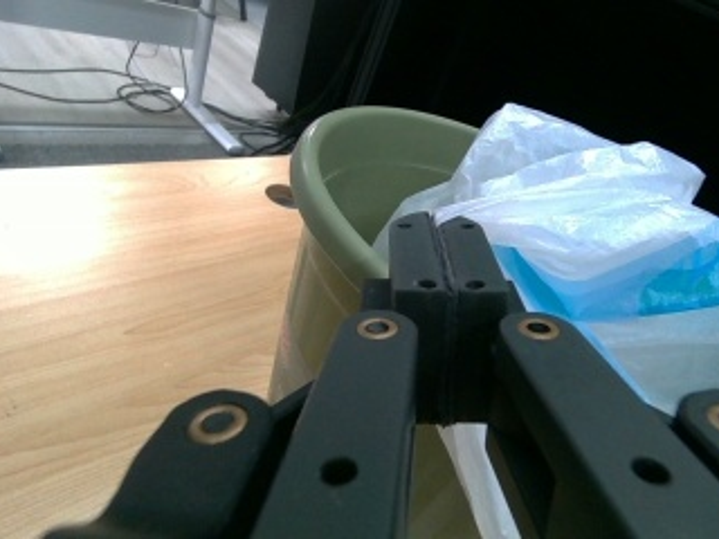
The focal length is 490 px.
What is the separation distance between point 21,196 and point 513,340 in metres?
0.46

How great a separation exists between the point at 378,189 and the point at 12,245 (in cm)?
27.5

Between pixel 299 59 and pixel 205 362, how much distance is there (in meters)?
1.75

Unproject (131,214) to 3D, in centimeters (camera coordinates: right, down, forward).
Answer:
(-19.7, -4.8, 44.1)

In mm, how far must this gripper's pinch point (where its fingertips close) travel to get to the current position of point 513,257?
53

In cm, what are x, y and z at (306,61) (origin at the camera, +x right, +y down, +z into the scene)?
(-19.1, -77.4, 183.4)

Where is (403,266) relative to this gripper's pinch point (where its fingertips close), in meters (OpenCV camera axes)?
(-0.005, 0.004, -0.011)

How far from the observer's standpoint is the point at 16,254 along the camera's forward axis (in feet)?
1.20

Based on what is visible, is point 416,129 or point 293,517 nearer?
point 293,517

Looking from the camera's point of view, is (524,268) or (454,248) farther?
(524,268)

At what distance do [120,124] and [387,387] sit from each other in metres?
2.00

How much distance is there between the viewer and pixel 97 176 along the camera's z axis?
18.49 inches

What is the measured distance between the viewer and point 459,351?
0.09 meters

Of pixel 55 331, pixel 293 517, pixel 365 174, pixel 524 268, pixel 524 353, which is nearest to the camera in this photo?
pixel 293 517

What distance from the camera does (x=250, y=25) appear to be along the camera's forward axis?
3320 millimetres

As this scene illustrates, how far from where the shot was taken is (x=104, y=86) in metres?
1.98

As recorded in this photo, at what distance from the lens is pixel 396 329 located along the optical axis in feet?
0.26

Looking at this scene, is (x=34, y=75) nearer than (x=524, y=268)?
No

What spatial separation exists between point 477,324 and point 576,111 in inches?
49.56

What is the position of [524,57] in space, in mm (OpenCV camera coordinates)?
(437, -560, 1248)

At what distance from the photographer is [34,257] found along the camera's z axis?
0.37 m

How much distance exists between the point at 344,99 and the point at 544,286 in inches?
70.38

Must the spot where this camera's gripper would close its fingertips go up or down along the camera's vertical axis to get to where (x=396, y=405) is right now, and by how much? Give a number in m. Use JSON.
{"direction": "down", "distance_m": 0.022}

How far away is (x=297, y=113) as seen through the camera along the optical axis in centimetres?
198.3

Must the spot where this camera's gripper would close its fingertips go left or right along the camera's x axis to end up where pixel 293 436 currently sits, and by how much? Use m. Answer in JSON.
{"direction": "left", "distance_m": 0.022}

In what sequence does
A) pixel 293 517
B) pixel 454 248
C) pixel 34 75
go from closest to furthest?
pixel 293 517 → pixel 454 248 → pixel 34 75

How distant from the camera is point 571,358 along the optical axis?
6.8 cm
